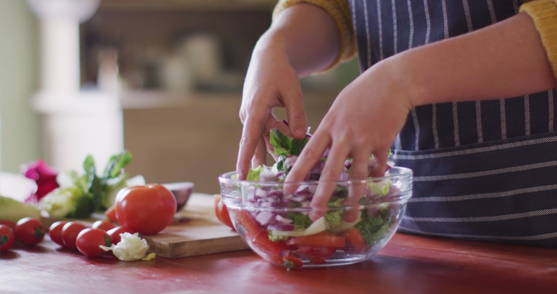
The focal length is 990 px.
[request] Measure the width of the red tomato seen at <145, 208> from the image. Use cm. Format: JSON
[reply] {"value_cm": 7.9}
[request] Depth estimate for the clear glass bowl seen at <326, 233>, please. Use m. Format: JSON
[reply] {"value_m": 1.088}
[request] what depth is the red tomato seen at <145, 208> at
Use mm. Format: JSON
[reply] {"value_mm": 1294}
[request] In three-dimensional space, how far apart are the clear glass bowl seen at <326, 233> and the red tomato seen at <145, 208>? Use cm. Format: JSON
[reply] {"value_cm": 30.6}
